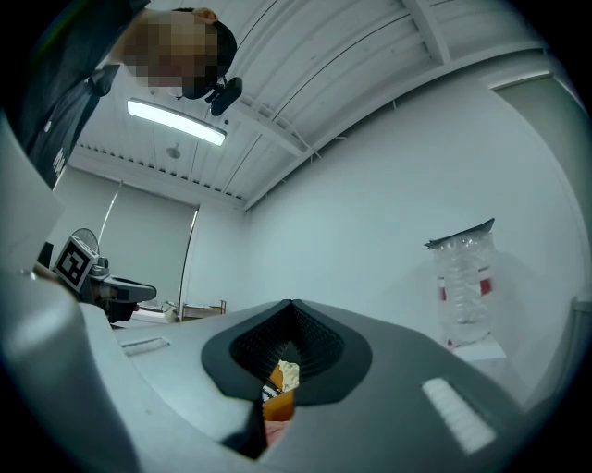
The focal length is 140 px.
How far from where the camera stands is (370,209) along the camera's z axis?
988 millimetres

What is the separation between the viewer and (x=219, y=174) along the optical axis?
2.096 m

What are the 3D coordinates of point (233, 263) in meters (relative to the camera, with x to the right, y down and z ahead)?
(-1.191, 0.574, 2.552)

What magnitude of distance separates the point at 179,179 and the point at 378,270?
3.220 metres

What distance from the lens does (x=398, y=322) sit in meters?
0.655

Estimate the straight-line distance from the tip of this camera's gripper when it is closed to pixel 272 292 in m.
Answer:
1.749

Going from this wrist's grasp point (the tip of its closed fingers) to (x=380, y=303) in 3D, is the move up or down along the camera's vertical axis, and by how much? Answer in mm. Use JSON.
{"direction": "down", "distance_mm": 400}

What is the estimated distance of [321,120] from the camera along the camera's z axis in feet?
4.238

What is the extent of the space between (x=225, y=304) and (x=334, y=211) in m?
2.247

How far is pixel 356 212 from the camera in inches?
42.30

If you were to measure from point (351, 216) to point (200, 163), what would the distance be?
2296 mm

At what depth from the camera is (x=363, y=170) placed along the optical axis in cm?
109.1

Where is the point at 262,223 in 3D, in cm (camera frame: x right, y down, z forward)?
(-55.8, -18.9, 233.2)

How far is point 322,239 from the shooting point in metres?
1.286

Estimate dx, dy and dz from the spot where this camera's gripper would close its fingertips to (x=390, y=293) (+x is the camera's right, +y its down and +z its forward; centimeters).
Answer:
(61.2, 32.2, 63.9)

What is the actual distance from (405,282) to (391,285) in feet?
0.293

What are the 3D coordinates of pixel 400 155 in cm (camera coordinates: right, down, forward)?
(81.9, -60.9, 84.5)

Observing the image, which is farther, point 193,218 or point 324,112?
point 193,218

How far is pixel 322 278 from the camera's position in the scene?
1.186 metres

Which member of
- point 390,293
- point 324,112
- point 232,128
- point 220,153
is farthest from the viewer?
point 220,153

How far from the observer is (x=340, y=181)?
1266 millimetres

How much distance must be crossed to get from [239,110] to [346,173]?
1.218 m

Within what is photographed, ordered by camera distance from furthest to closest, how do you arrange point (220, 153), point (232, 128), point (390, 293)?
1. point (220, 153)
2. point (232, 128)
3. point (390, 293)

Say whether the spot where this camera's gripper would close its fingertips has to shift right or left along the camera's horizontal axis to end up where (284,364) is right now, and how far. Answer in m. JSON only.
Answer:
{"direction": "left", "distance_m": 0.070}

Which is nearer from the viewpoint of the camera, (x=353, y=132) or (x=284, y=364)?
(x=284, y=364)

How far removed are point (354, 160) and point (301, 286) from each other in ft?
4.415

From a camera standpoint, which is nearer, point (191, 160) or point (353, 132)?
point (353, 132)
